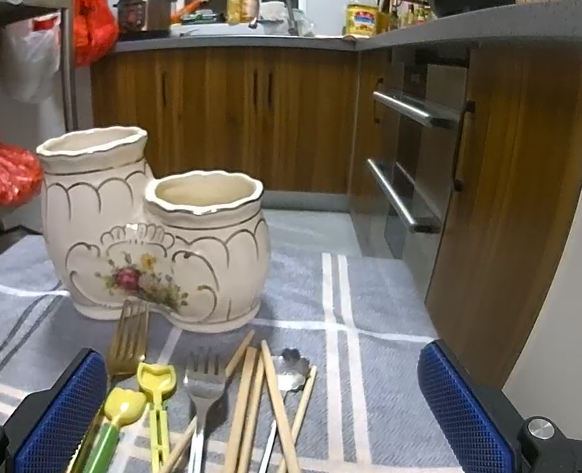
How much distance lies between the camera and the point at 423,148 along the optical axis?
0.784 m

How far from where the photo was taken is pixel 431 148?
28.96 inches

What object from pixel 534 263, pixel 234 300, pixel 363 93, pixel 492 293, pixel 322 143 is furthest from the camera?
pixel 322 143

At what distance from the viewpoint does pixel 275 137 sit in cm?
164.9

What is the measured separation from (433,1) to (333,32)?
1036mm

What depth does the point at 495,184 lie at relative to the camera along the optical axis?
0.484 meters

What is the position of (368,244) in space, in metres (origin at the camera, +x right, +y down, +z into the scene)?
(0.271, 0.026, 1.350)

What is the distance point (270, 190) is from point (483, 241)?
131.2 centimetres

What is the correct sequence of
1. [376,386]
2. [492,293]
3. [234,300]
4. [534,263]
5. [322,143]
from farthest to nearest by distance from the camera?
[322,143]
[492,293]
[534,263]
[234,300]
[376,386]

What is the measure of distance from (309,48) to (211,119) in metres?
0.518

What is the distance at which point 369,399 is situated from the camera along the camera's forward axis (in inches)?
8.65

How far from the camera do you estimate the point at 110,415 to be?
188mm

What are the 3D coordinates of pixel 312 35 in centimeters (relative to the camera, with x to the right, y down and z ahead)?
(12.8, -107.0, 188.2)

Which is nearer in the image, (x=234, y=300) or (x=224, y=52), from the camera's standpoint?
(x=234, y=300)

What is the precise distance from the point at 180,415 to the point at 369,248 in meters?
1.171

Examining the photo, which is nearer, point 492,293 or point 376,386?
point 376,386

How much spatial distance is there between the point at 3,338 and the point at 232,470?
0.204 m

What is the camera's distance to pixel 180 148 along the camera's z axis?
1660mm

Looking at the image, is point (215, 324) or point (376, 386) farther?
point (215, 324)

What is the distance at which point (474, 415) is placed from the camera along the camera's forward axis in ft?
0.257

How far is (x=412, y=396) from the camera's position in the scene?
8.65 inches

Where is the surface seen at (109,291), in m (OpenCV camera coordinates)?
(-0.129, 0.039, 0.254)

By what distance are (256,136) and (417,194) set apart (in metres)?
0.985
